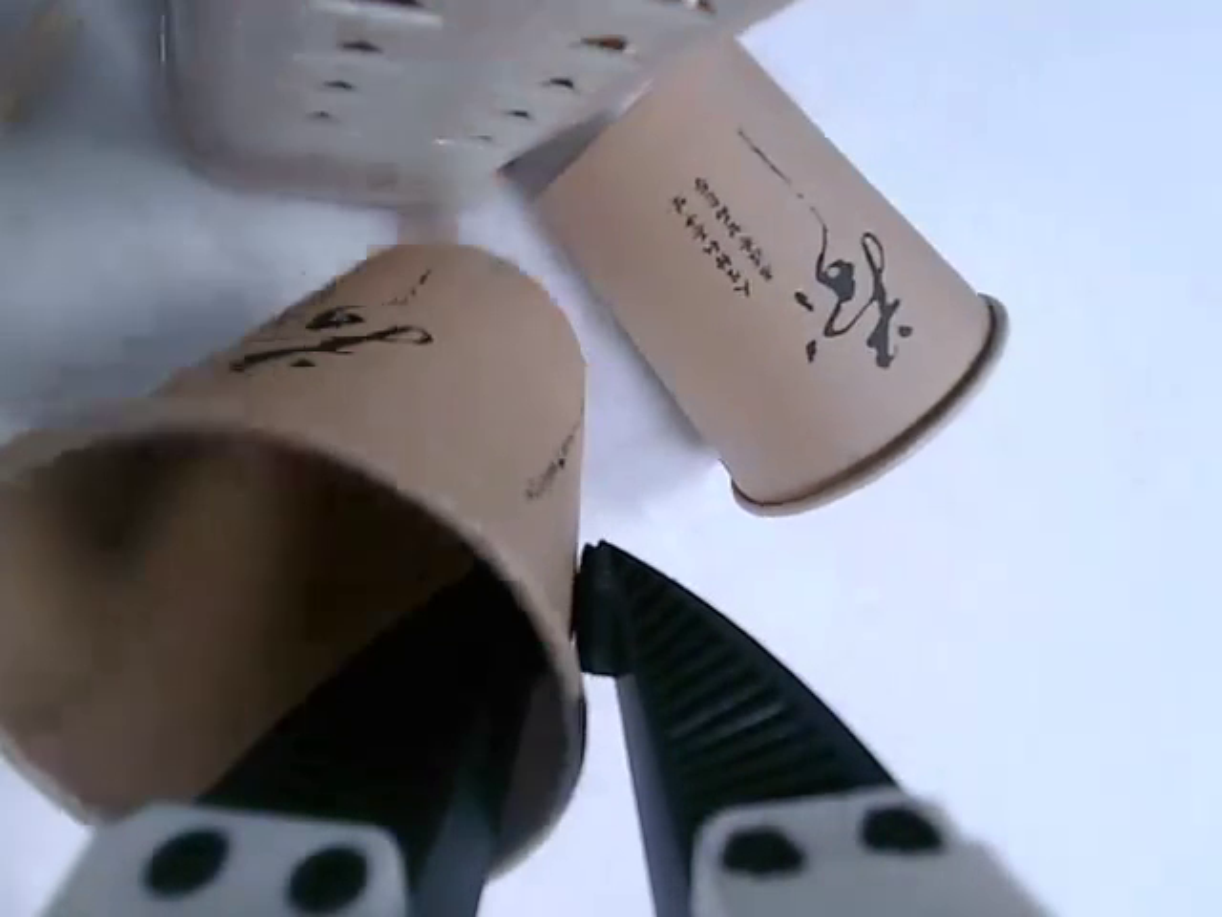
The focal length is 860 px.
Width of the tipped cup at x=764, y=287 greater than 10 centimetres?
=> no
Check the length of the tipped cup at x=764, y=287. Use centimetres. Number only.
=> 8.5
